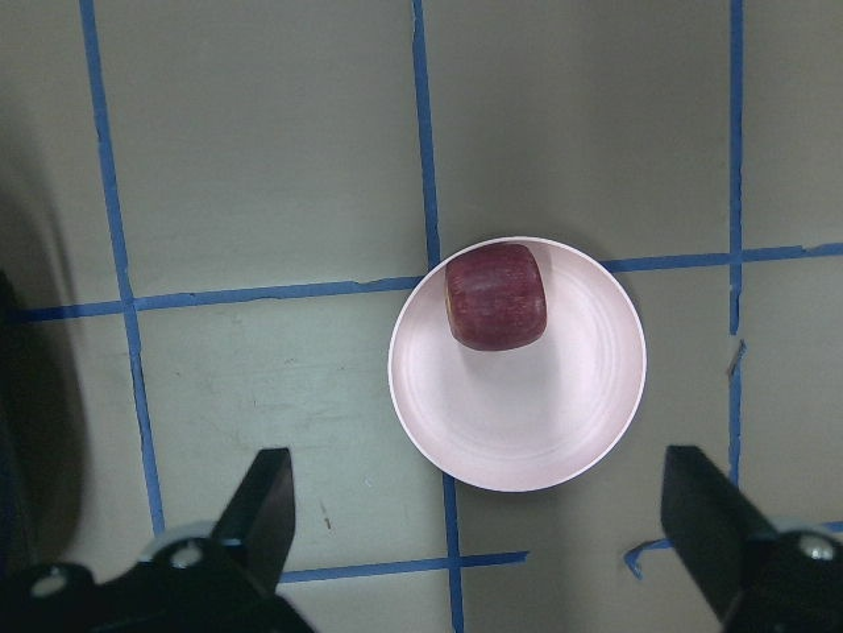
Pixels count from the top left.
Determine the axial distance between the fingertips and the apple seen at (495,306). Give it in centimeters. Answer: 24.8 centimeters
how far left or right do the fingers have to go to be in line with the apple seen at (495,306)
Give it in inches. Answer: right: 1.0 inches
